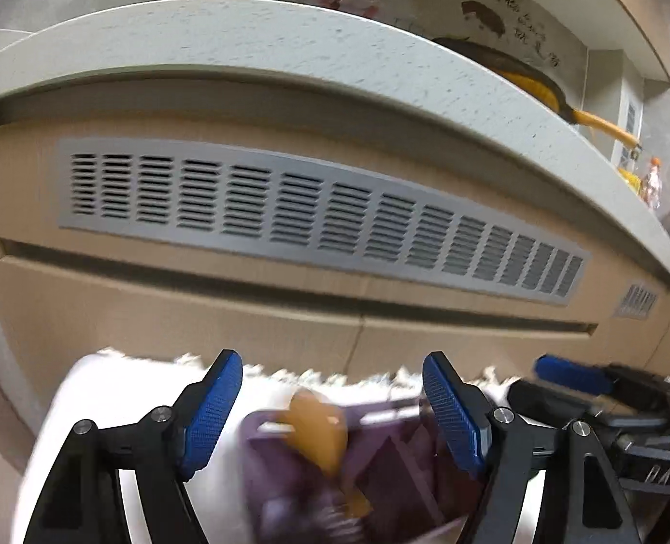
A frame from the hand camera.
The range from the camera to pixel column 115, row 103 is 147 millimetres.
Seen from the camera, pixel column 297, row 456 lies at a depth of 138 millimetres.
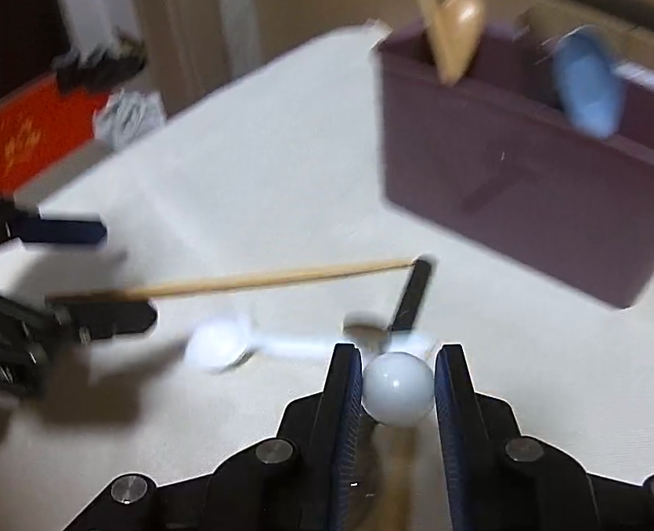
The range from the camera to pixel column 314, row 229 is 298 millimetres.
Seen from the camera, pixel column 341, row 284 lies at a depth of 270 millimetres.
